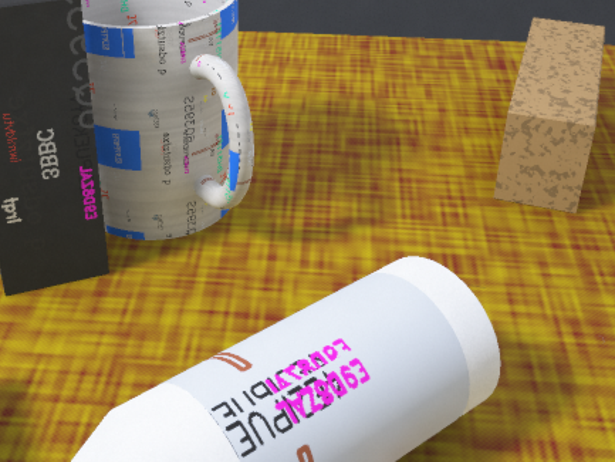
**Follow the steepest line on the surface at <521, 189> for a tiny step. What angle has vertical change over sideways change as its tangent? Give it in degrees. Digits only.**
90

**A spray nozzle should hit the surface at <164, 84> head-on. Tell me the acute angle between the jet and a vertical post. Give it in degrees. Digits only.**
89

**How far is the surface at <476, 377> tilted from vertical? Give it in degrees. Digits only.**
12

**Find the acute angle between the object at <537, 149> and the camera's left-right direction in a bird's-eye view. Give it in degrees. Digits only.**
73

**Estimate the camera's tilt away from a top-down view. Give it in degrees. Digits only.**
55

